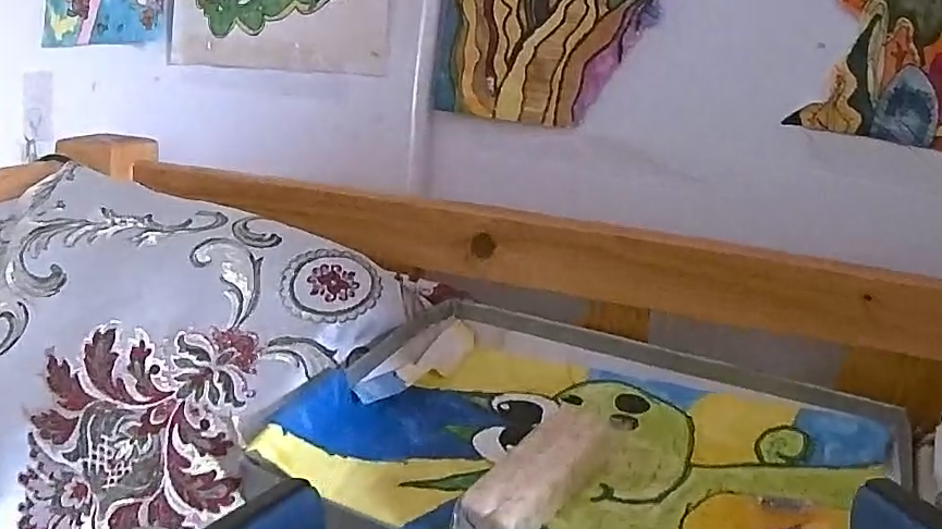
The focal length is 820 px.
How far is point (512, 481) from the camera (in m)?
0.426
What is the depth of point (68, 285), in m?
0.468
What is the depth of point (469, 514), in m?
0.402
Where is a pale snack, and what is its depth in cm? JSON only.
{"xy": [509, 504], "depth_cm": 41.0}
